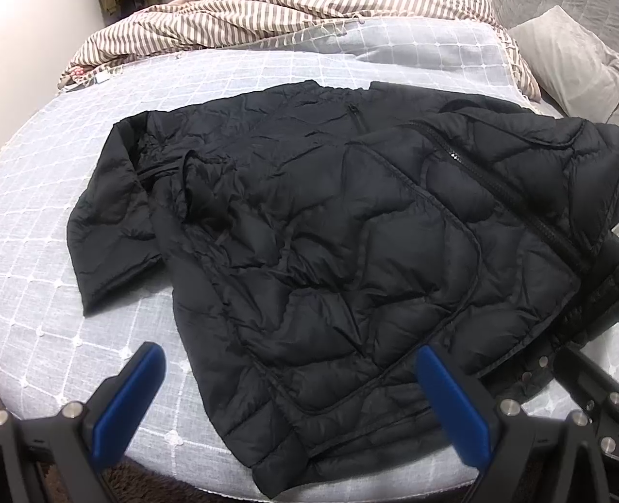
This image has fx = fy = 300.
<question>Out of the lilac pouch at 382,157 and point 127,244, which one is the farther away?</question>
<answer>I'd need a view that shows the lilac pouch, and this one doesn't.</answer>
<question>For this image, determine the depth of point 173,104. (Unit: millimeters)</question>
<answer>~490 millimetres</answer>
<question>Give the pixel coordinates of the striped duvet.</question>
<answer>282,15</answer>
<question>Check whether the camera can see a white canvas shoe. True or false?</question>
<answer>false</answer>
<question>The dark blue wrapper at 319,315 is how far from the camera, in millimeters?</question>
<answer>No dark blue wrapper in view, so I can't say.</answer>
